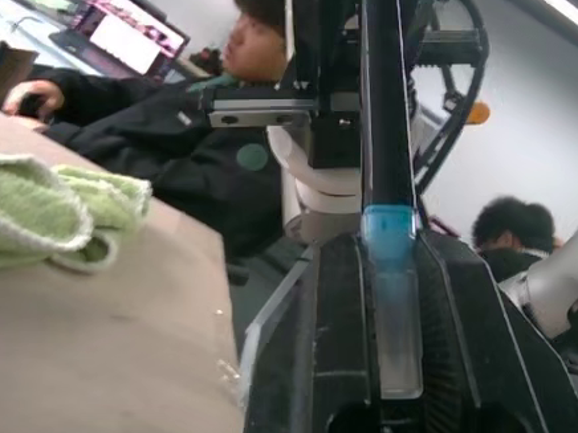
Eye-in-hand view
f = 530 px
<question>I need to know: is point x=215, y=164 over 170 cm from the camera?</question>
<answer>no</answer>
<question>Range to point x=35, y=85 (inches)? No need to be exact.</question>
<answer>38 in</answer>
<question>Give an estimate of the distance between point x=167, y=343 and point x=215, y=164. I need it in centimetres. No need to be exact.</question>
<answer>56 cm</answer>
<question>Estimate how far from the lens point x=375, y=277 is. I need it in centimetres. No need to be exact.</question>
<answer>8 cm</answer>
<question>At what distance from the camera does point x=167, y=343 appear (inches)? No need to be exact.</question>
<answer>16 in</answer>
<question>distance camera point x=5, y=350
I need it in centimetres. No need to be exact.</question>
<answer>31 cm</answer>
